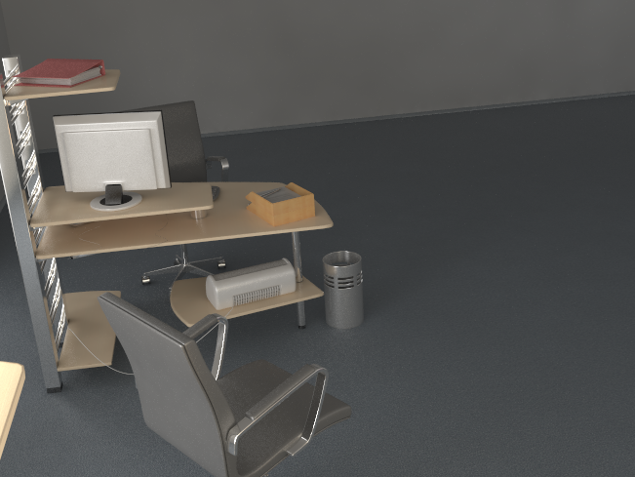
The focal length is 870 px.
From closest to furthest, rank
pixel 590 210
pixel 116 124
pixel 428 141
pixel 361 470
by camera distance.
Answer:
pixel 361 470, pixel 116 124, pixel 590 210, pixel 428 141

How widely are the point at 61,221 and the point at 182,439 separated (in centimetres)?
147

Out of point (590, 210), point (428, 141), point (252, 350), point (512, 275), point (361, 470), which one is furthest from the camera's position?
point (428, 141)

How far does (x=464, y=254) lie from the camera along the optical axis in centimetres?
550

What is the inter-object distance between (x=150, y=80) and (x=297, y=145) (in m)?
1.57

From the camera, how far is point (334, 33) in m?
8.33

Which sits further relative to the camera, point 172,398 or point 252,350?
point 252,350

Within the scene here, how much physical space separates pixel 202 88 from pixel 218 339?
548 centimetres

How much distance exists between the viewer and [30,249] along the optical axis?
154 inches

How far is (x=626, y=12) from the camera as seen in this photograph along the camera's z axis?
8695 mm

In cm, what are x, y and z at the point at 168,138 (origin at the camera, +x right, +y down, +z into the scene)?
(-91, -61, 522)

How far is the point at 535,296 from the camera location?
4907 mm

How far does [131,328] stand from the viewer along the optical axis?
2671 millimetres

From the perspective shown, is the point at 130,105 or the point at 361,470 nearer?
the point at 361,470

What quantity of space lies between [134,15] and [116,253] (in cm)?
307

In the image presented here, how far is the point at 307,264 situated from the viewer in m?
5.48

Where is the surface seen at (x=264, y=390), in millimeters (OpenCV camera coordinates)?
(-191, 550, 3112)

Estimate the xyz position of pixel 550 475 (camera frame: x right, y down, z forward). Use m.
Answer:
(0.92, 0.94, 3.45)

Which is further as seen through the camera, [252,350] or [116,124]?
[252,350]

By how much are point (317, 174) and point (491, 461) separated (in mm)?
3977

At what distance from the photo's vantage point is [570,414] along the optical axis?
3829 millimetres

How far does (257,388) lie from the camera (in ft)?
10.3

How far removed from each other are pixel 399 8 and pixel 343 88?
0.92 m
